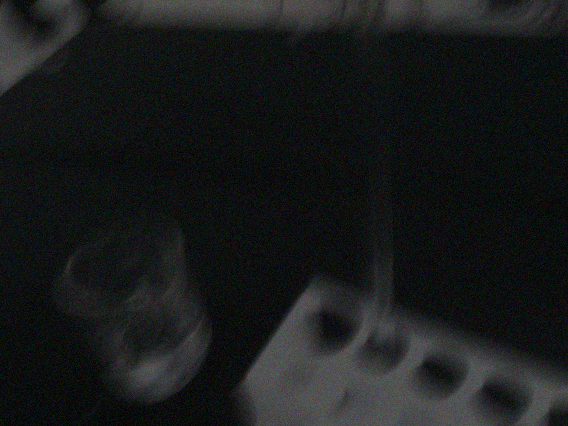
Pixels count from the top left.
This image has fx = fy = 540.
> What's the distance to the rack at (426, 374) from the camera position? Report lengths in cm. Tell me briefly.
I'd say 26.8 centimetres.
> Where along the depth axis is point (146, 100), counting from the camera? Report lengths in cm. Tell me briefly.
Approximately 65.1 centimetres.
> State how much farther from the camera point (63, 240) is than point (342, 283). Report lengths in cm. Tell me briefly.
About 6.7 centimetres further away.
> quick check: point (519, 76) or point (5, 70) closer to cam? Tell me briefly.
Point (519, 76).
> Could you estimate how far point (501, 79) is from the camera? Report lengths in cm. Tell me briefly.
About 61.0 centimetres from the camera.
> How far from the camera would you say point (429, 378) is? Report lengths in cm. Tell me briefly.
About 26.8 centimetres.
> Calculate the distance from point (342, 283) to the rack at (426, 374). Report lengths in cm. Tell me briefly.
Roughly 15.2 centimetres.
